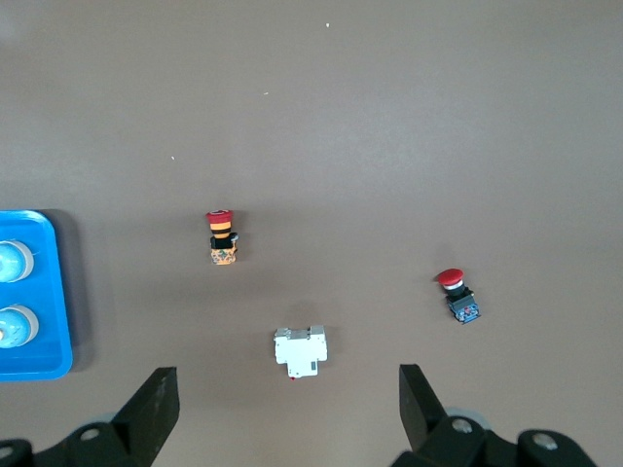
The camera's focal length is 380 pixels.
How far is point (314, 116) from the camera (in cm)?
54.4
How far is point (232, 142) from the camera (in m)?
0.551
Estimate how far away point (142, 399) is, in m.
0.122
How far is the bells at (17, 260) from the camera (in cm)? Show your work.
True size ≈ 5.8 cm
Opposite edges: (17, 241), (17, 280)
Size in the image = 280 - 241 = 39 px
Distance from the camera = focal length · true size / size in the image = 380 · 5.8 / 39 = 56.5 cm
